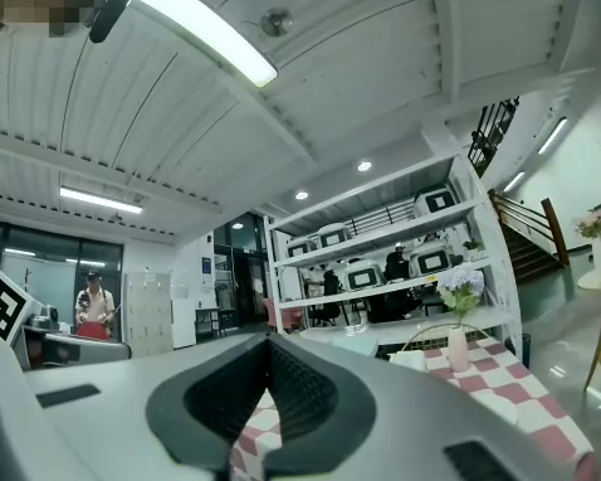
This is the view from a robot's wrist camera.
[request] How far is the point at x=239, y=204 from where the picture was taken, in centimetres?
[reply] 312.2 cm
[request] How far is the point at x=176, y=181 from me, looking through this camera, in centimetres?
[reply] 239.4 cm
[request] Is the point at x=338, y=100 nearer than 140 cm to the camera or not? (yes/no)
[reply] No
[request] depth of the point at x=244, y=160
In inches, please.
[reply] 93.5 in
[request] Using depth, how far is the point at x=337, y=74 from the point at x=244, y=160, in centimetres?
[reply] 151.0 cm
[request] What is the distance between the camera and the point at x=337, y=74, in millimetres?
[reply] 1505 mm
